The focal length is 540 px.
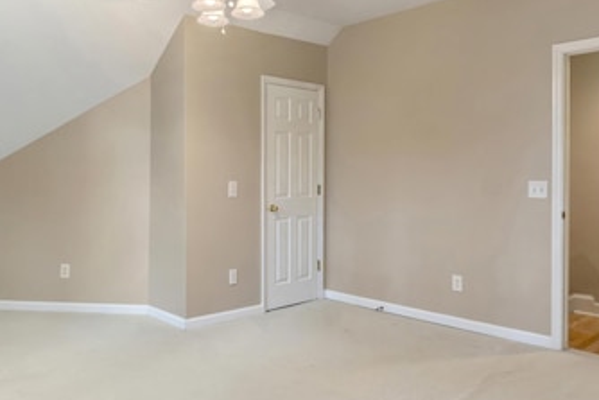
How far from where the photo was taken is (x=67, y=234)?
4.38 m

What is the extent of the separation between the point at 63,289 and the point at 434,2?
3.78m

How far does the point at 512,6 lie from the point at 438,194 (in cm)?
144

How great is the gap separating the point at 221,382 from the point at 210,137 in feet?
6.23

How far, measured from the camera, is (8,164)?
427cm

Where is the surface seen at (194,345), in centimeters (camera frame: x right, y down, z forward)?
(-72, 98, 366)

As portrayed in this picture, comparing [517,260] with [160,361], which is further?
[517,260]

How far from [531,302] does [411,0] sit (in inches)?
92.8

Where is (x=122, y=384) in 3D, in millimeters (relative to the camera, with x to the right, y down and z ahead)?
(-981, 1017, 2927)

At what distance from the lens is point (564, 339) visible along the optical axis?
3.96 m

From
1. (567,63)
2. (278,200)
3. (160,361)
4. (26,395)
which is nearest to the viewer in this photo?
(26,395)

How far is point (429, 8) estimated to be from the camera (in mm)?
4412

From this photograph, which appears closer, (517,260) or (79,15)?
(79,15)

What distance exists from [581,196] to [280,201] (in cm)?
255

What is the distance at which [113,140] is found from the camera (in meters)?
4.35

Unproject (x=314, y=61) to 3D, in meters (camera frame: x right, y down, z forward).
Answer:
(0.11, -1.25, 4.96)

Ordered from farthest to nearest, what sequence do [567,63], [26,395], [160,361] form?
[567,63] → [160,361] → [26,395]

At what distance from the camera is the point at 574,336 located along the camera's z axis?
14.4ft

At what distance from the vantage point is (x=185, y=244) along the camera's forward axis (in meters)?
4.04

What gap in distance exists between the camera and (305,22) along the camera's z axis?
4.66 m

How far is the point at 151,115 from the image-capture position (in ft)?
14.3

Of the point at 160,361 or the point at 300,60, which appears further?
the point at 300,60

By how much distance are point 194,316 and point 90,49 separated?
2.13 meters
